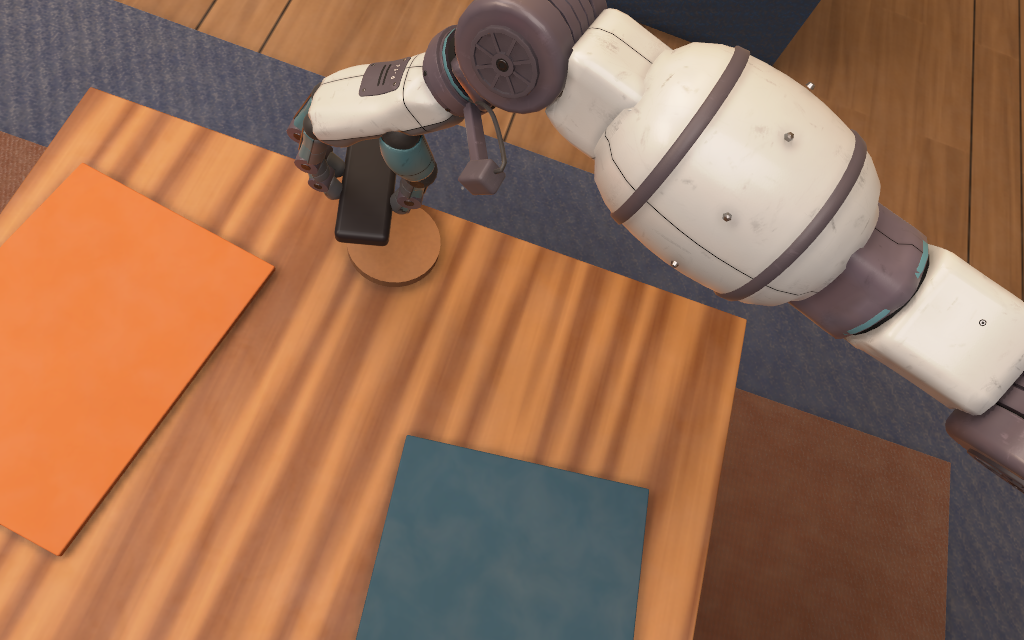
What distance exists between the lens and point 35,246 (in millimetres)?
691

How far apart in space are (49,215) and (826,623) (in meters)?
1.253

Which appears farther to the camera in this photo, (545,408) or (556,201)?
(556,201)

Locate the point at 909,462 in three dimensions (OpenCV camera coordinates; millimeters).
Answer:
(741, 266, 1316)

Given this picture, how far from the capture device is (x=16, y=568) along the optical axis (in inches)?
23.49

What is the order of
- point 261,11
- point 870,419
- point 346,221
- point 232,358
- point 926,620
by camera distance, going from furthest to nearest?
point 261,11
point 870,419
point 926,620
point 232,358
point 346,221

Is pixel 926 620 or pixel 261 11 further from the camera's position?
pixel 261 11

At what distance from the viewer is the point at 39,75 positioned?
4.254 feet

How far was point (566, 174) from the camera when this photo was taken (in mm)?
1424

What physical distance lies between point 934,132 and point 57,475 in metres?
1.842

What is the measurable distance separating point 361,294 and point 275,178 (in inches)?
6.55

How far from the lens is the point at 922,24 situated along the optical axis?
1.804 meters

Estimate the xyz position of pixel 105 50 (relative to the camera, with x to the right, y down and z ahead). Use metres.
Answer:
(-0.772, -0.512, 1.340)

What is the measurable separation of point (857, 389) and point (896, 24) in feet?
3.368

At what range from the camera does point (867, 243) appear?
0.451 meters

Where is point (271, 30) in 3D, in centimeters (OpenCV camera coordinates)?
(-49.1, -59.1, 144.0)

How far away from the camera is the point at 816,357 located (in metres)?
1.370

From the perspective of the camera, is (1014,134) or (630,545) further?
(1014,134)

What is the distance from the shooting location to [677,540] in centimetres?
70.6

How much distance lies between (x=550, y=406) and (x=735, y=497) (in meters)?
0.646

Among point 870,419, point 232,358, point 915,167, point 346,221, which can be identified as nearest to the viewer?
point 346,221

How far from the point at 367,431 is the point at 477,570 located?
16.9cm

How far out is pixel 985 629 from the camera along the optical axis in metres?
1.229
